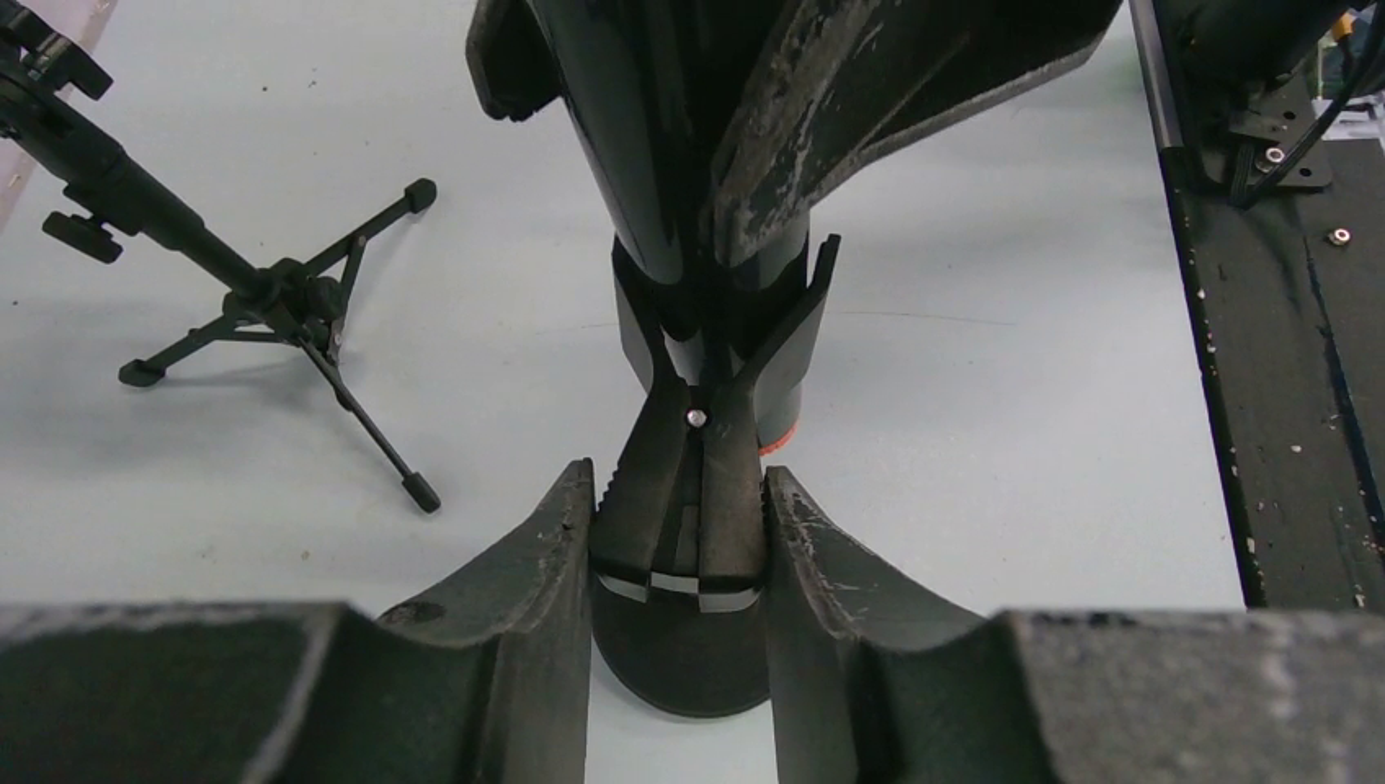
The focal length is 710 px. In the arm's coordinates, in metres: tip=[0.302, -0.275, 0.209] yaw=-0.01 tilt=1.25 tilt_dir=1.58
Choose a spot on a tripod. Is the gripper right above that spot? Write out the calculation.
Tripod: at (286, 302)
Going straight down, the gripper lands at: (690, 482)
Gap right in the picture ≈ -0.202 m
Gap up in the picture ≈ 0.125 m
Picture right, in the arm's axes = (cos(yaw), sin(yaw)) = (cos(-0.01), sin(-0.01)) = (1.000, -0.010)
Picture up, in the arm's axes = (-sin(yaw), cos(yaw)) = (0.010, 1.000)
Move = gap right × picture right + gap up × picture up = -0.202 × (1.000, -0.010) + 0.125 × (0.010, 1.000) = (-0.201, 0.127) m
Goal = tip + move = (0.302, -0.275) + (-0.201, 0.127) = (0.101, -0.148) m
Distance to move = √((-0.201)² + 0.127²) = 0.238 m
Lined up (within 0.02 m)? 0.238 ≥ 0.02, so no
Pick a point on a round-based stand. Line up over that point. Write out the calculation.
Round-based stand: at (685, 654)
Going straight down, the gripper lands at: (690, 482)
Gap right in the picture ≈ -0.017 m
Gap up in the picture ≈ -0.031 m
Picture right, in the arm's axes = (cos(yaw), sin(yaw)) = (cos(-0.01), sin(-0.01)) = (1.000, -0.010)
Picture up, in the arm's axes = (-sin(yaw), cos(yaw)) = (0.010, 1.000)
Move = gap right × picture right + gap up × picture up = -0.017 × (1.000, -0.010) + (-0.031) × (0.010, 1.000) = (-0.017, -0.031) m
Goal = tip + move = (0.302, -0.275) + (-0.017, -0.031) = (0.285, -0.306) m
Distance to move = √((-0.017)² + (-0.031)²) = 0.035 m
Lined up before the move (within 0.02 m)? 0.035 ≥ 0.02, so no
